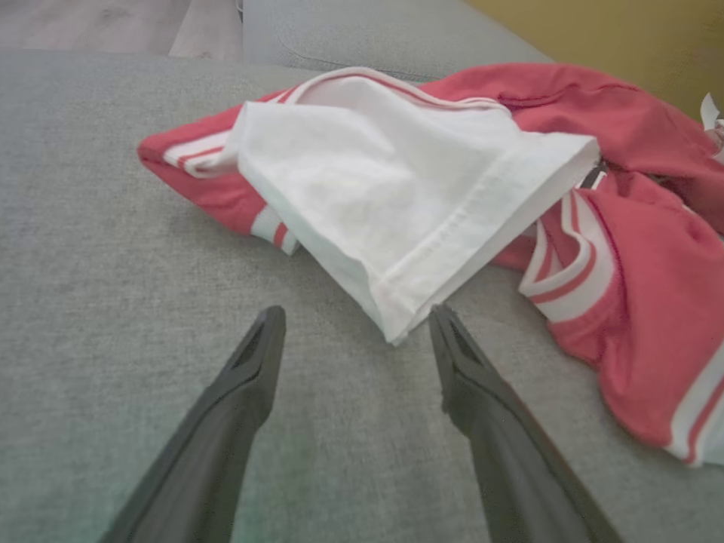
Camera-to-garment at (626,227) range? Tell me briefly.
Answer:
Estimated at 0.130 meters.
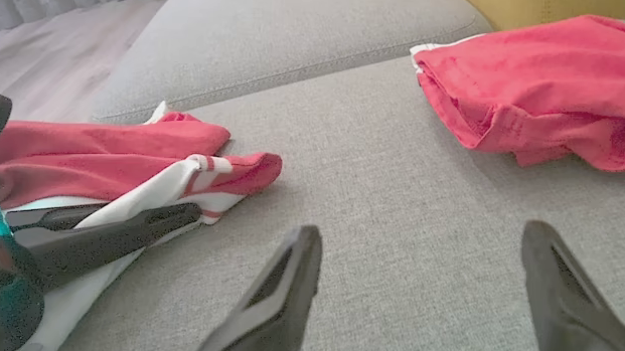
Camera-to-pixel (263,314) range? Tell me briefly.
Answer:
Estimated at 0.085 meters.
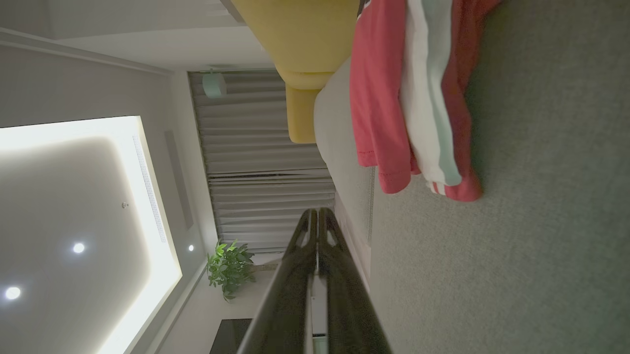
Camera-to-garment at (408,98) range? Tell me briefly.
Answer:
Estimated at 0.154 meters.
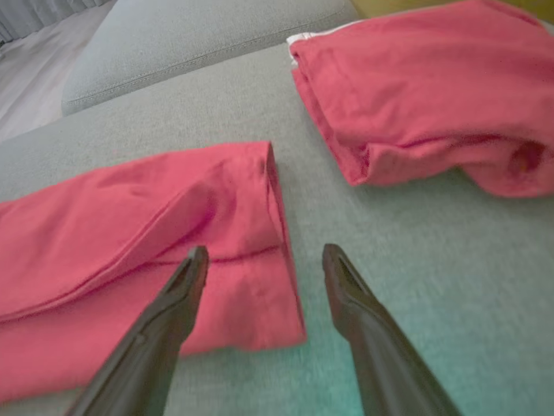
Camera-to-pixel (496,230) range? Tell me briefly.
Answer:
Estimated at 0.134 meters.
